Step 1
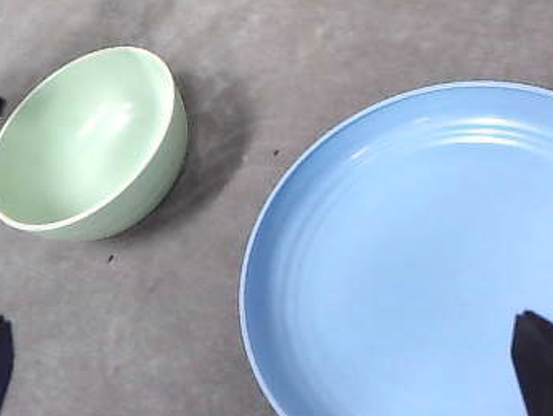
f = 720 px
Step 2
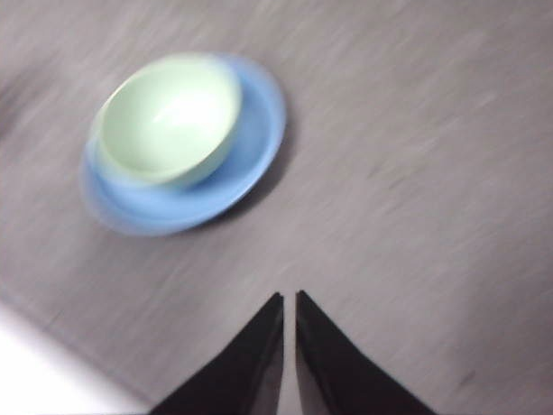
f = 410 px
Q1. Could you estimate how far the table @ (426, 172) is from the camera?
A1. ~368 millimetres

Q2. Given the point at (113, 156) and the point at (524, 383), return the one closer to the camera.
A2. The point at (524, 383)

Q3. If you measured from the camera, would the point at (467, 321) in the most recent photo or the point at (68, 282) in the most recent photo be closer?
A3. The point at (467, 321) in the most recent photo

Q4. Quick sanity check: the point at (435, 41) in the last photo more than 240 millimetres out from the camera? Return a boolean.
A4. True

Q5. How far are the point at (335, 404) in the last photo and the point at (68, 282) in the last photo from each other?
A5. ~379 millimetres

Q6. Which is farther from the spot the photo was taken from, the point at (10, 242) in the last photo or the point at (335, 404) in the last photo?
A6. The point at (10, 242) in the last photo

